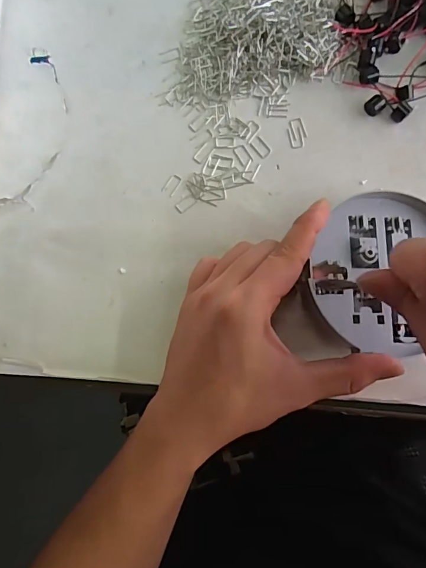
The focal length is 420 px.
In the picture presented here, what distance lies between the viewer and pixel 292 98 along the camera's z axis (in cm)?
30.6

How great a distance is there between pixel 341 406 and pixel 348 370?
5.8 cm

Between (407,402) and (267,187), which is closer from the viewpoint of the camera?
(407,402)

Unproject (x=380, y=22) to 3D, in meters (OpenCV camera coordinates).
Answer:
(0.119, -0.185, 0.296)

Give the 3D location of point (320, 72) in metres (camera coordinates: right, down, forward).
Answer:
(0.078, -0.153, 0.301)

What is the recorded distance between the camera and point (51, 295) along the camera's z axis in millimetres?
305

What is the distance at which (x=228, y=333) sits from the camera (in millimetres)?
228

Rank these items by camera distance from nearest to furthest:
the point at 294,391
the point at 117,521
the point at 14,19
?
the point at 294,391 < the point at 117,521 < the point at 14,19

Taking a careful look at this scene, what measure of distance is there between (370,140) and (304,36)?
3.42 inches

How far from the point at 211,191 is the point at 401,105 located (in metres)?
0.145

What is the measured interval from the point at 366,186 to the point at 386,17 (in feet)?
0.395

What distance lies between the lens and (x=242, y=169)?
30.5 cm

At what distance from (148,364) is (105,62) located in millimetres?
233

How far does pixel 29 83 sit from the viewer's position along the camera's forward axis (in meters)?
0.326

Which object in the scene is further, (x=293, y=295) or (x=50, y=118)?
(x=50, y=118)

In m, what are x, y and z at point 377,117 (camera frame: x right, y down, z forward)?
(0.118, -0.119, 0.299)

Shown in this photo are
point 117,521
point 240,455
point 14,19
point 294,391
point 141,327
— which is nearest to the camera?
point 294,391

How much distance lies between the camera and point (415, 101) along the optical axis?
0.972 feet

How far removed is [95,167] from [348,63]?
0.201 m

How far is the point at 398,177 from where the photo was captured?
294mm

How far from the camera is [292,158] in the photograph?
0.993 feet

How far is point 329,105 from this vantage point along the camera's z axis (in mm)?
304

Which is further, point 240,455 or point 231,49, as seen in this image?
point 240,455
